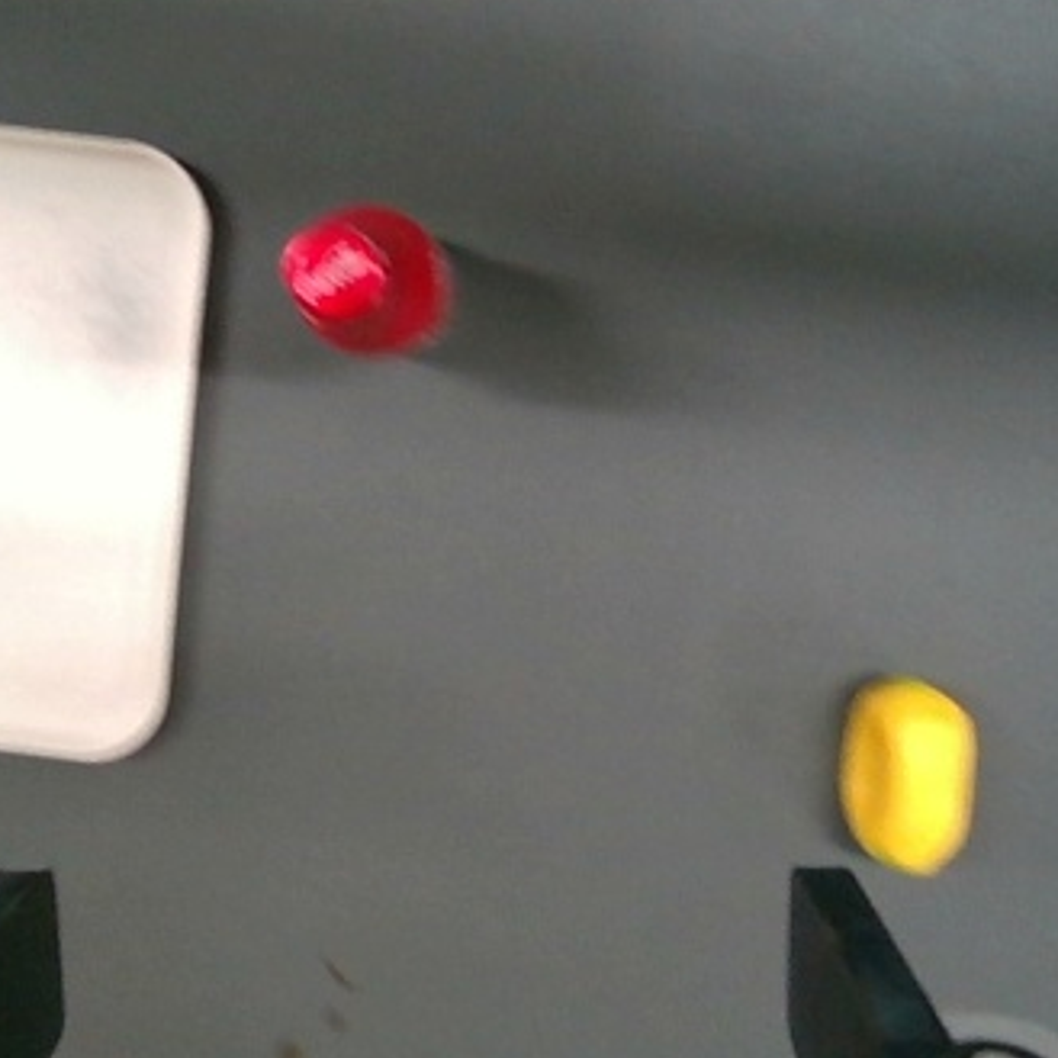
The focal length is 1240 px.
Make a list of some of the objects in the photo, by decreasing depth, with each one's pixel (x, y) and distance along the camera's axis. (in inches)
yellow block: [908, 760], 20.0 in
red cylinder: [374, 281], 13.8 in

